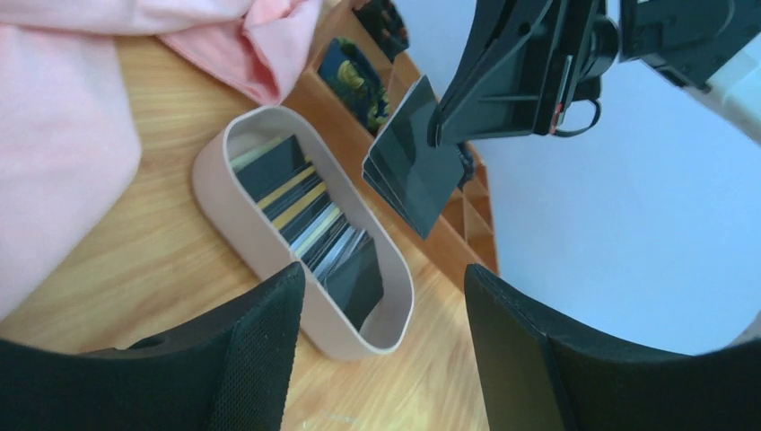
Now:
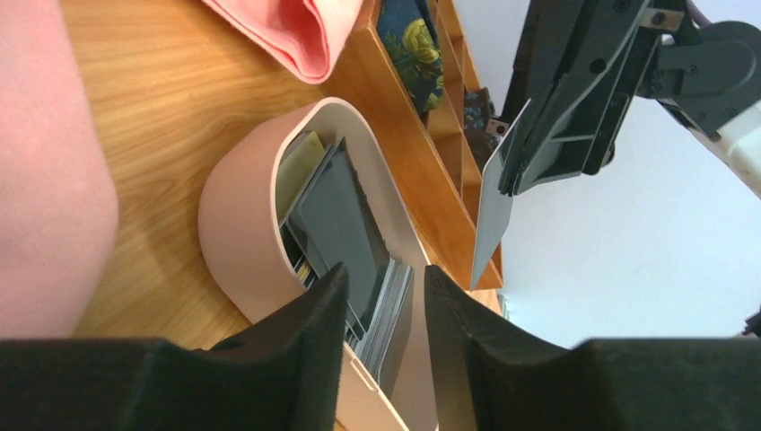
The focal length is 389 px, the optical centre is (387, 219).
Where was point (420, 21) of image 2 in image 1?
[346, 62]
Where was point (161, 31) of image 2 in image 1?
[175, 83]
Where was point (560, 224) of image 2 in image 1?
[570, 237]
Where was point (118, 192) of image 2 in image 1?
[145, 156]
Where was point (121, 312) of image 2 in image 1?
[143, 215]
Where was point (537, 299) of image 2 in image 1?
hidden
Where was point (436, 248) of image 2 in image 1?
[425, 251]
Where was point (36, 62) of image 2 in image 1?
[105, 82]
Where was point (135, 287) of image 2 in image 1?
[152, 205]
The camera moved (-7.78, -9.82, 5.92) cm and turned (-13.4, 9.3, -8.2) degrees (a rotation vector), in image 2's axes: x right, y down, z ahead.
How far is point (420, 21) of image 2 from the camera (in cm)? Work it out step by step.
Same point in image 1: (346, 62)
Lens distortion: small
With the camera's turn undone = (346, 62) rotated by (13.4, -9.3, 8.2) degrees = (304, -74)
Disparity in x = 304 - 420 = -116 px
Pixels from centre = 304 - 387 = -83 px
Depth = (focal length · move right - pixels from centre · move ahead) / disparity = (389 · (-7.78) - (-83) · 5.92) / (-116) = (-3026.42 - (-491.36)) / (-116) = -2535.06 / (-116) = 21.9 cm
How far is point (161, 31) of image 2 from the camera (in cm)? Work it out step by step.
Same point in image 1: (175, 83)
Lens distortion: small
With the camera's turn undone = (175, 83) rotated by (13.4, -9.3, 8.2) degrees = (81, -99)
Disparity in y = -99 - 31 = -130 px
Pixels from centre = -99 - 219 = -318 px
Depth = (focal length · move down - pixels from centre · move ahead) / disparity = (389 · (-9.82) - (-318) · 5.92) / (-130) = (-3819.98 - (-1882.56)) / (-130) = -1937.42 / (-130) = 14.9 cm
